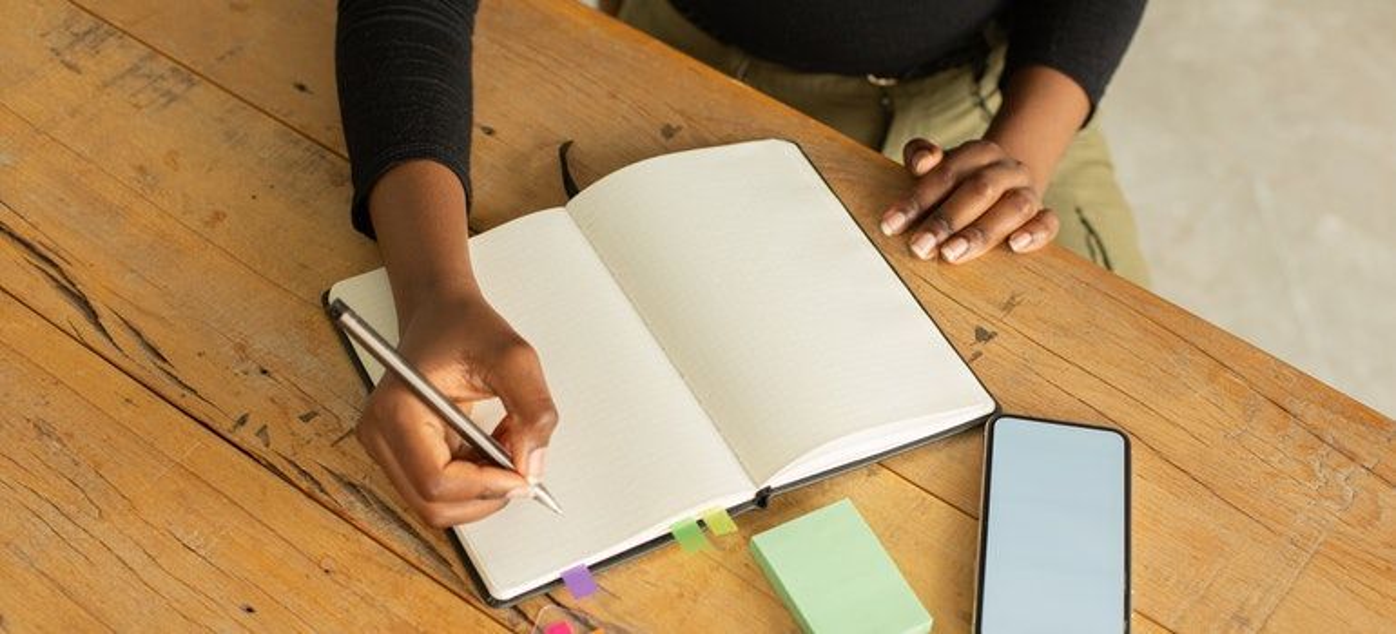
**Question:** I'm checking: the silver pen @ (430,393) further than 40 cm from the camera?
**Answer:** yes

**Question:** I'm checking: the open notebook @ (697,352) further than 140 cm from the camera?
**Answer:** no

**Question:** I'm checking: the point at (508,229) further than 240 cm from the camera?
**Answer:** no

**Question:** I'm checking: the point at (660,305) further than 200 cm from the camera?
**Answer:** no

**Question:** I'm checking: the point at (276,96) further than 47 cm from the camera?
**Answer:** yes

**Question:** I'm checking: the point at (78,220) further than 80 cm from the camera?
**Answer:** yes

